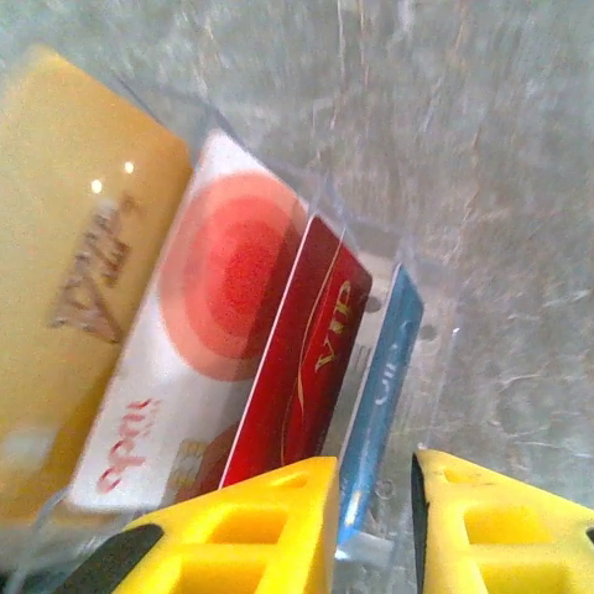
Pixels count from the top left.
L/R of the red VIP card @ column 305, row 359 w.r.t. gripper: Left
fingertips to the blue card @ column 385, row 359 along approach axis: 6.0 cm
in-plane offset from the tool axis to the gold card @ column 63, row 272: Left: 6.1 cm, then up: 3.5 cm
the red-and-white card @ column 212, row 309 distance along gripper axis: 3.2 cm
required vertical end effector shift to the red-and-white card @ column 212, row 309, wrist frame: Up: 2.0 cm
gripper approach distance the gold card @ column 63, row 272: 1.7 cm
